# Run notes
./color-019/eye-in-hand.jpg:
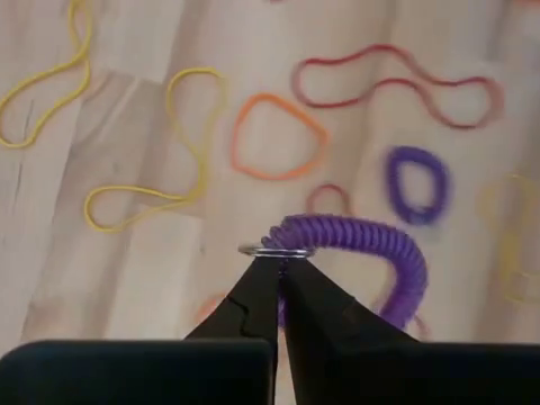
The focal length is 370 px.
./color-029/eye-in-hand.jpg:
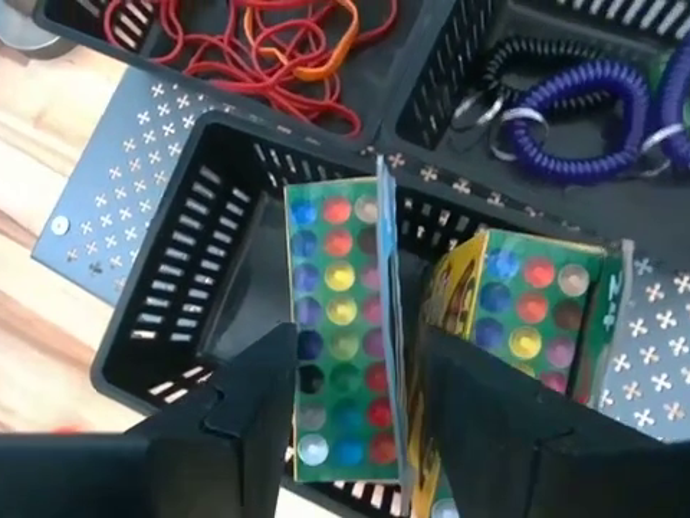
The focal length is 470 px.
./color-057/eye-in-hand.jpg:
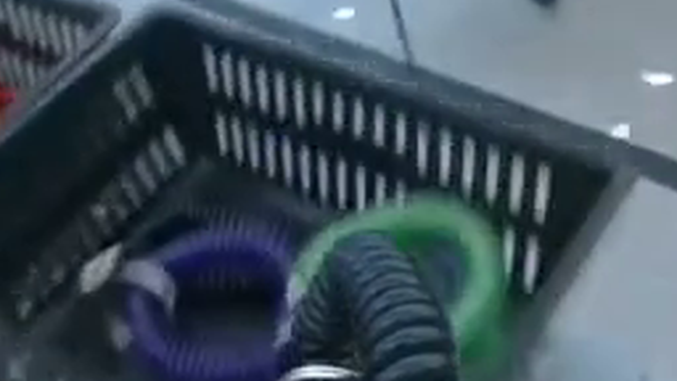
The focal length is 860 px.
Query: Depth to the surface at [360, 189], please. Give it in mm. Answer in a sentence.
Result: The surface at [360, 189] sits about 260 millimetres away.
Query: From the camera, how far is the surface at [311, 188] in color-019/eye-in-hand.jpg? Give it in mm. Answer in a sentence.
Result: It's roughly 247 millimetres from the lens.
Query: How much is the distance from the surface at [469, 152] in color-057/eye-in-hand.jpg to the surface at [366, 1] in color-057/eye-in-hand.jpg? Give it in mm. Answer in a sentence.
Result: My estimate is 1817 millimetres.
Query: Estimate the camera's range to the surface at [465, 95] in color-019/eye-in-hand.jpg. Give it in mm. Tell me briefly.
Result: Depth: 263 millimetres.
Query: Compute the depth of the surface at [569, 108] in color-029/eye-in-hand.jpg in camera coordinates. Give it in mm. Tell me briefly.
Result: 200 millimetres, roughly.
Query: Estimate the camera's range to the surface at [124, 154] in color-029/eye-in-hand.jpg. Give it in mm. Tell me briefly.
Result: Somewhere near 233 millimetres.
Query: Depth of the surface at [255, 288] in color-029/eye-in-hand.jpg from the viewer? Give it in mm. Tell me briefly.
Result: Somewhere near 214 millimetres.
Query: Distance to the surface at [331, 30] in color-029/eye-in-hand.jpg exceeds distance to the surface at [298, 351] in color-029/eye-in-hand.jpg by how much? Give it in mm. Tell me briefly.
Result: Something like 117 millimetres.
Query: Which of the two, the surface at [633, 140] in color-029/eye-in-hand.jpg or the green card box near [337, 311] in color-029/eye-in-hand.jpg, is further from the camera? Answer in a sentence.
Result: My answer is the surface at [633, 140] in color-029/eye-in-hand.jpg.
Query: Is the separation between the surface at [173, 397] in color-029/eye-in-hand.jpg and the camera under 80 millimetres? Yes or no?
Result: No.
